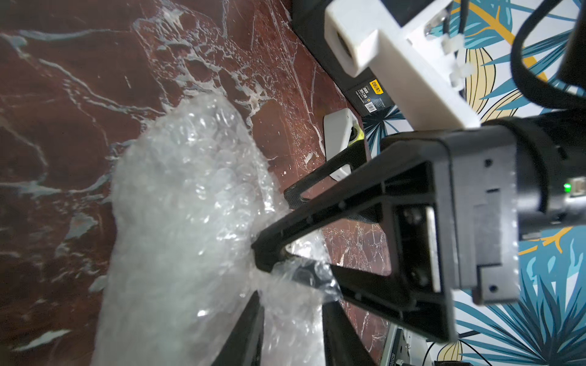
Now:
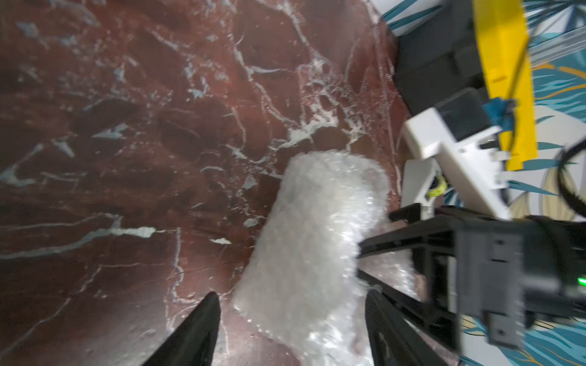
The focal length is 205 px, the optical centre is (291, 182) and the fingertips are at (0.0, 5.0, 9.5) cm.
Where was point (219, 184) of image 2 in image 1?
[6, 255]
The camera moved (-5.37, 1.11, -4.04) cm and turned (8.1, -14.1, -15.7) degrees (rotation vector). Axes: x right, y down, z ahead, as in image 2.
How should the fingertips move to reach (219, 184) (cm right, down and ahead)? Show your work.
Same point in image 1: (6, 255)
Lens distortion: small
With the camera's turn undone = (6, 255) rotated by (-8.1, 14.1, 15.7) degrees = (103, 208)
Shift in x = 103 - 219 = -116 px
Pixels from centre = 103 - 291 = -188 px
Depth = (focal length × move right - pixels from centre × move ahead) / shift = (205 × (-5.37) - (-188) × (-4.04)) / (-116) = (-1100.85 - 759.52) / (-116) = -1860.37 / (-116) = 16.0 cm
Right of the camera = (x - centre x) × depth / focal length = (219 - 291) × 16.0 / 205 = -5.6 cm
Down from the camera = (y - centre y) × depth / focal length = (184 - 182) × 16.0 / 205 = 0.2 cm
Offset = (right, down, depth) - fingertips = (-5.6, 0.2, 16.0) - (0.0, 5.0, 9.5) = (-5.6, -4.8, 6.5) cm
Would closing now pinch that exact spot? no
